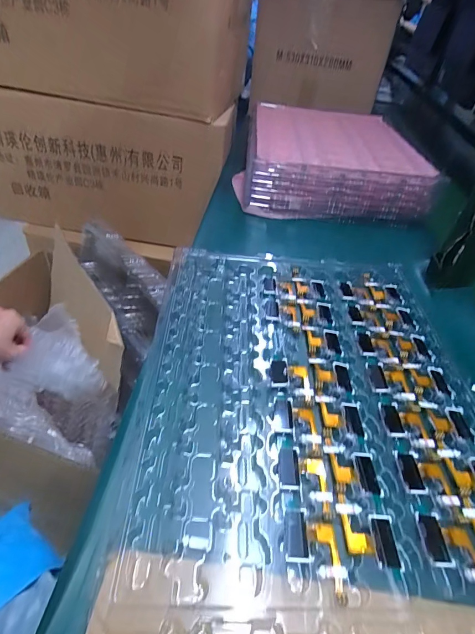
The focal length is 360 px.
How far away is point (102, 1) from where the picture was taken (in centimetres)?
55.4

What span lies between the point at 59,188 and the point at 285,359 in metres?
0.646

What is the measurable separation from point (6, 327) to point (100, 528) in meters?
0.358

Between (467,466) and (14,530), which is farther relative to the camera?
(14,530)

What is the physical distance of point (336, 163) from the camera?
0.563 metres

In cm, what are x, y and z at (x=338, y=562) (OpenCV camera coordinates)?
(6.5, 15.7, 23.0)

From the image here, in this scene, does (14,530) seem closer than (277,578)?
No

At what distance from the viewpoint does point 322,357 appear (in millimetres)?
356

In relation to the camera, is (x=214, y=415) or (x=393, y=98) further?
(x=393, y=98)

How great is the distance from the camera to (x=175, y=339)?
35.9cm

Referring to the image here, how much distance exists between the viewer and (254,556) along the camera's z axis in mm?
232

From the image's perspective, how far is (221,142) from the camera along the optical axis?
0.651 meters

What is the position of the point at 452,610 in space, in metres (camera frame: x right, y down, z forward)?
(0.130, 0.177, 0.217)

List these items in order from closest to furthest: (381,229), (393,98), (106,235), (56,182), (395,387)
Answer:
(395,387) → (381,229) → (106,235) → (56,182) → (393,98)

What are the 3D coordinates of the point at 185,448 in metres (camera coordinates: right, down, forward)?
(-0.040, 0.102, 0.280)

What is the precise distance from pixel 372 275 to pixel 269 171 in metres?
0.219

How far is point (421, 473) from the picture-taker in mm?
279

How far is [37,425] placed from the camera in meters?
0.536

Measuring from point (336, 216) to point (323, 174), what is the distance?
0.228 feet

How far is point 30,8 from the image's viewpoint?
22.70 inches

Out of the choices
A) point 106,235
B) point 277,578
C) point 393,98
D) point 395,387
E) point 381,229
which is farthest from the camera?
point 393,98

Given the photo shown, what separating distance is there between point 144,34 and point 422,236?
1.845ft

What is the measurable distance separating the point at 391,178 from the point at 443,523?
48.4 centimetres
